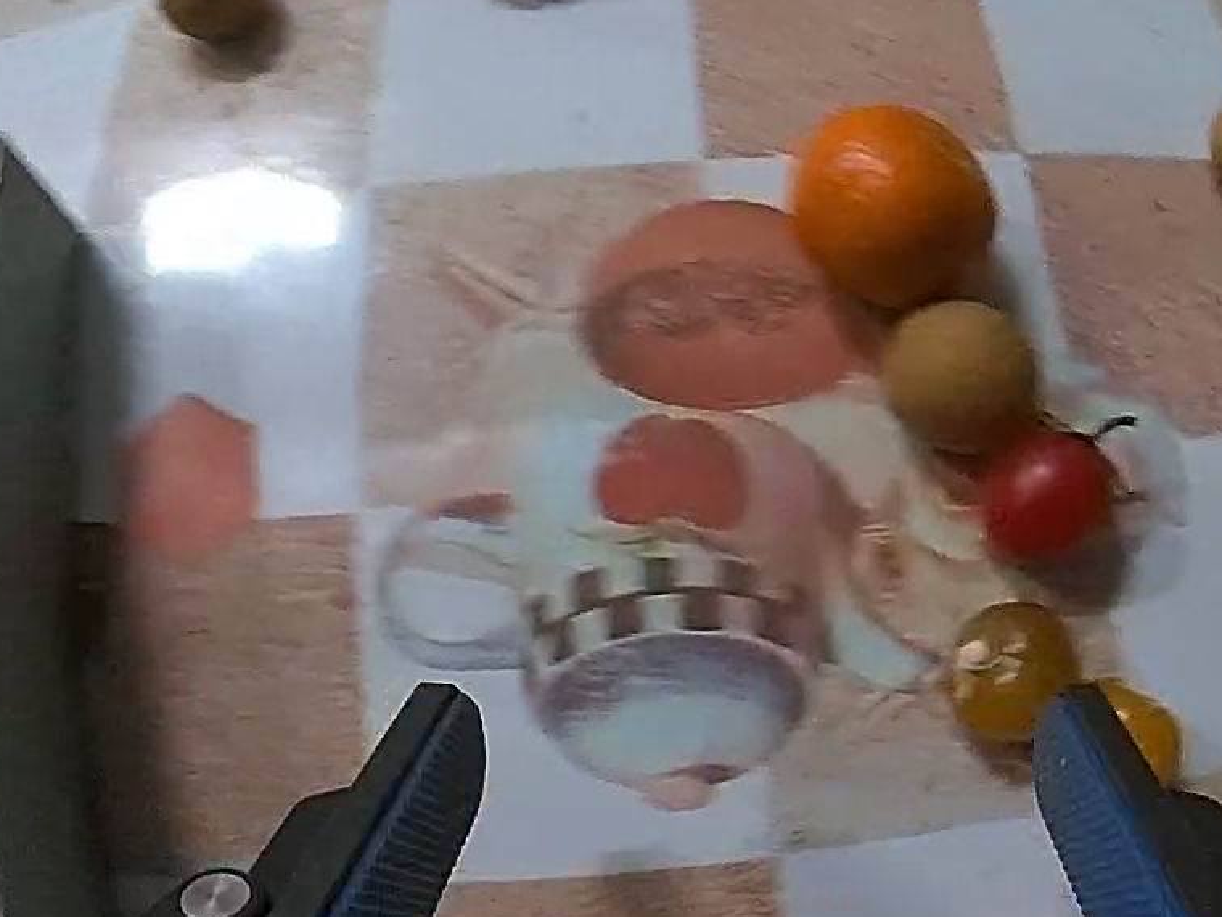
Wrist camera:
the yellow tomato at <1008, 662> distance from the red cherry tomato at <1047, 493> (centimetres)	3
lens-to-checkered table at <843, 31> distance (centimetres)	20
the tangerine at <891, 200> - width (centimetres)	3
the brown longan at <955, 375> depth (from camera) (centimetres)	16
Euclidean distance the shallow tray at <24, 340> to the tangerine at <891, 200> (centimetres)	15
